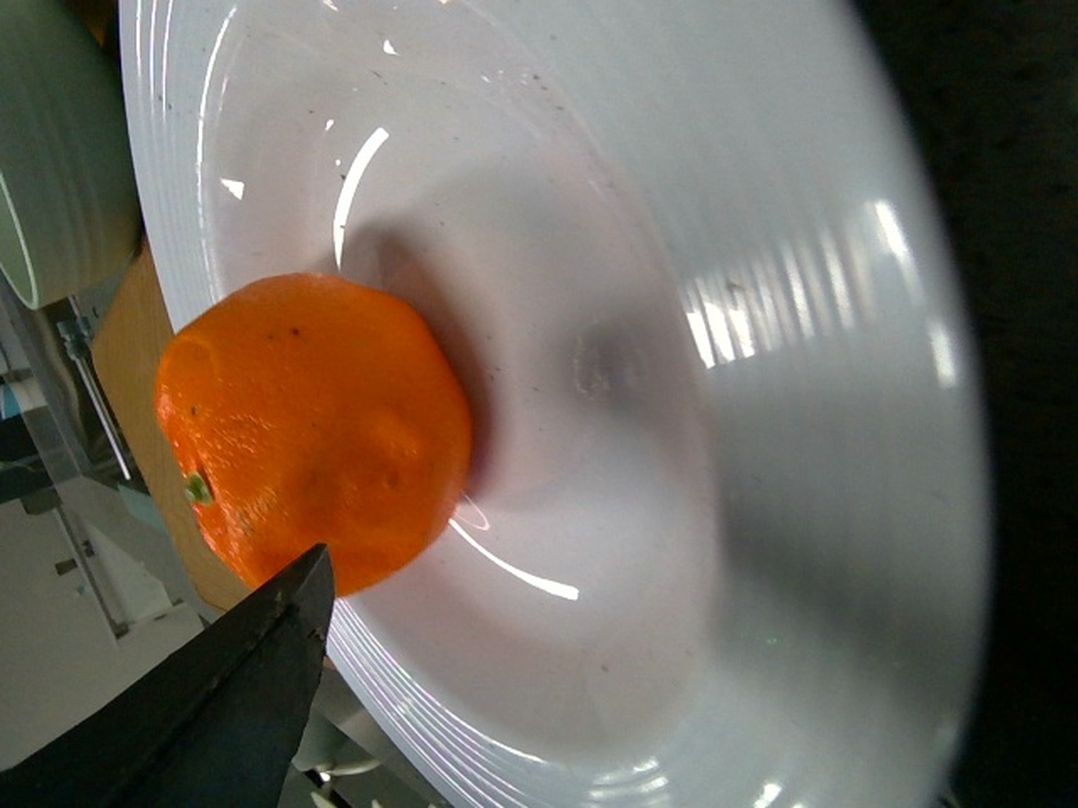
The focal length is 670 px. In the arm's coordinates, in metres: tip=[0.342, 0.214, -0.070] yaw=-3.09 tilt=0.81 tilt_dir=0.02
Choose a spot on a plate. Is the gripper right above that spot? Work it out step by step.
Plate: pixel (792, 408)
Spot straight below the gripper: (679, 504)
Gap right in the picture ≈ 0.023 m
Gap up in the picture ≈ 0.033 m
Picture right, in the arm's axes = (cos(yaw), sin(yaw)) = (cos(-3.09), sin(-3.09)) = (-0.999, -0.052)
Picture up, in the arm's axes = (-sin(yaw), cos(yaw)) = (0.052, -0.999)
Move = gap right × picture right + gap up × picture up = 0.023 × (-0.999, -0.052) + 0.033 × (0.052, -0.999) = (-0.021, -0.034) m
Target = tip + move = (0.342, 0.214) + (-0.021, -0.034) = (0.321, 0.180) m
Length of the move = √((-0.021)² + (-0.034)²) = 0.040 m
Lined up (within 0.02 m)? 0.040 ≥ 0.02, so no
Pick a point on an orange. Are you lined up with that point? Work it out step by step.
Orange: pixel (312, 404)
Spot straight below the gripper: (679, 504)
Gap right in the picture ≈ -0.063 m
Gap up in the picture ≈ 0.005 m
Picture right, in the arm's axes = (cos(yaw), sin(yaw)) = (cos(-3.09), sin(-3.09)) = (-0.999, -0.052)
Picture up, in the arm's axes = (-sin(yaw), cos(yaw)) = (0.052, -0.999)
Move = gap right × picture right + gap up × picture up = -0.063 × (-0.999, -0.052) + 0.005 × (0.052, -0.999) = (0.063, -0.002) m
Target = tip + move = (0.342, 0.214) + (0.063, -0.002) = (0.405, 0.212) m
Length of the move = √(0.063² + (-0.002)²) = 0.063 m
Lined up (within 0.02 m)? 0.063 ≥ 0.02, so no
